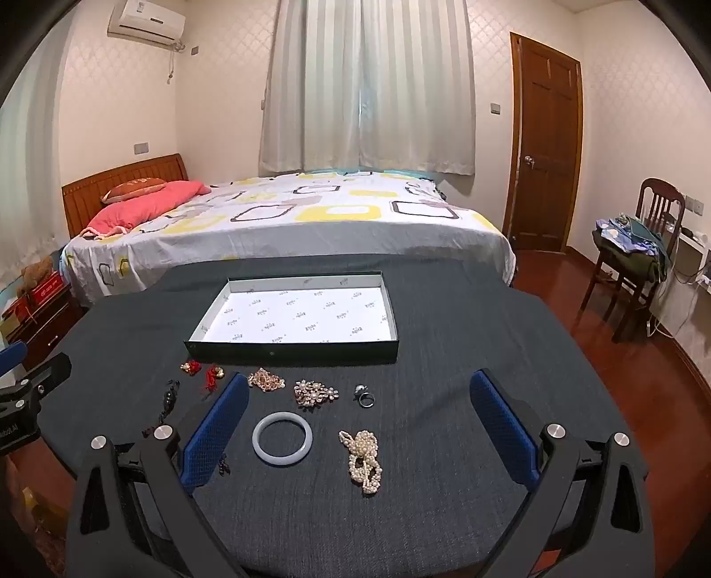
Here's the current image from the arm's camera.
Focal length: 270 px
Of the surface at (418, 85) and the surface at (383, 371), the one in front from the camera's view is the surface at (383, 371).
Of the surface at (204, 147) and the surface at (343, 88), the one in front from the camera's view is the surface at (343, 88).
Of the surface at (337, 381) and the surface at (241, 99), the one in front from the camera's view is the surface at (337, 381).
